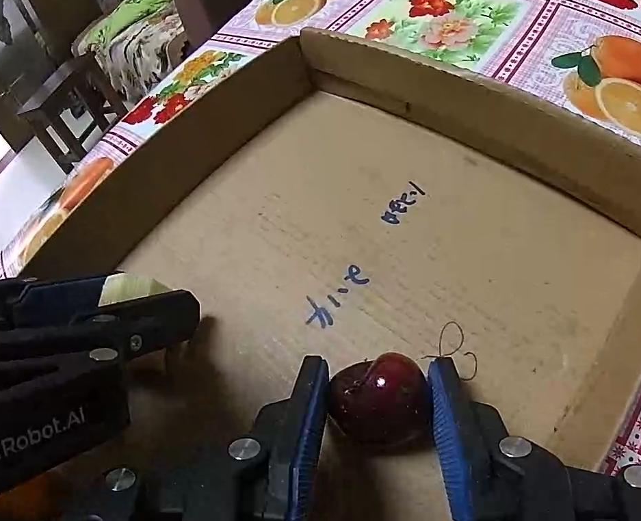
**Question:** Figure out whether the spot at [328, 120] or the spot at [575, 262] is nearer the camera.
**Answer:** spot at [575, 262]

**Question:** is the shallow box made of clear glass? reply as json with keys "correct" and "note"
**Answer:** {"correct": false, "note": "the box isn't glass, it looks like brown cardboard"}

**Question:** Which object, the fruit-patterned tablecloth at [637, 16] or the dark red plum at [379, 399], has more distance to the camera?
**Answer:** fruit-patterned tablecloth

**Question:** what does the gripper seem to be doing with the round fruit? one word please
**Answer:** grasping

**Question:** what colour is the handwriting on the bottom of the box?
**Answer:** dark blue

